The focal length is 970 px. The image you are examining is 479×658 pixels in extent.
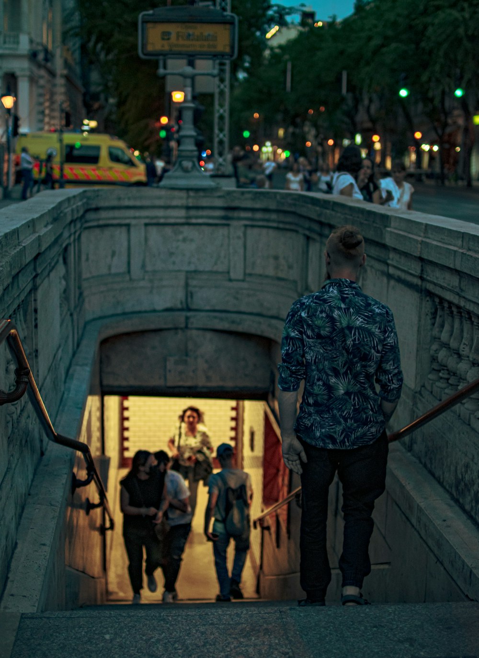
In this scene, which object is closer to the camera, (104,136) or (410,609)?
(410,609)

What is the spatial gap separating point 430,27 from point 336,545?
33.4 m

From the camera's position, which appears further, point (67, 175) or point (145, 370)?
point (67, 175)

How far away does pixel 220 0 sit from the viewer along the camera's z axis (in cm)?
2689

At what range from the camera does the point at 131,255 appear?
12141 millimetres

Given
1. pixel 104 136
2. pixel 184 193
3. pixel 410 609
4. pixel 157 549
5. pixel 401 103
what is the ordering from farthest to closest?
pixel 401 103 → pixel 104 136 → pixel 184 193 → pixel 157 549 → pixel 410 609

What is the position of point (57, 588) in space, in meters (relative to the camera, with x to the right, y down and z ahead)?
(-0.98, 1.41, 5.25)

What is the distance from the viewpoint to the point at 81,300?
10.6 meters

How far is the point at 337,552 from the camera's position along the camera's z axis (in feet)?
24.1

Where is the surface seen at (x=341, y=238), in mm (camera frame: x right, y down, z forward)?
(451, -400, 4293)

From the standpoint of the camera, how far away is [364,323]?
4211 mm

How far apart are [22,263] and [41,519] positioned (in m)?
1.31

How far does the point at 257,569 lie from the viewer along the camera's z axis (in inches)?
622

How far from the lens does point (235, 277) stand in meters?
12.4

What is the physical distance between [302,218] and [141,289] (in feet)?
8.10

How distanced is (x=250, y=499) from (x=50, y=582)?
228 inches

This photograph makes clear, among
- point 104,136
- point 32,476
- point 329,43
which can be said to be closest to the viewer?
point 32,476

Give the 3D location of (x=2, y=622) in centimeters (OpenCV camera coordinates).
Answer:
(-90, 112, 370)

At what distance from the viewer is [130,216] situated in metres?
11.9

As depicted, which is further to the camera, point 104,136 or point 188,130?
point 104,136

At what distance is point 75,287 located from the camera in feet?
32.2

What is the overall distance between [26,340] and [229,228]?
6891 mm

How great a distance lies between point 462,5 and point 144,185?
46.7ft
